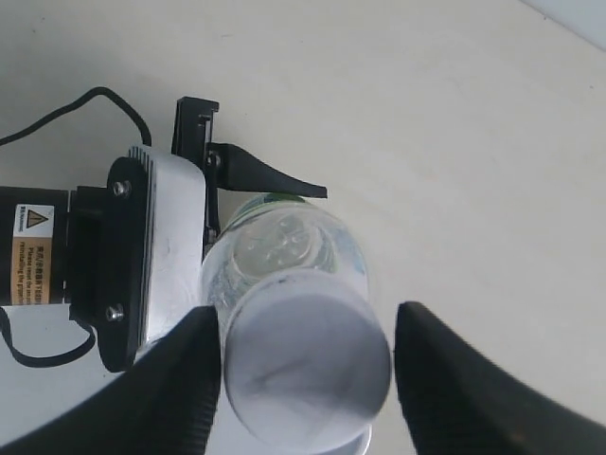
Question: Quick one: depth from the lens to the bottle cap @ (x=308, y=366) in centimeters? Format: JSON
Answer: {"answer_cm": 10.1}

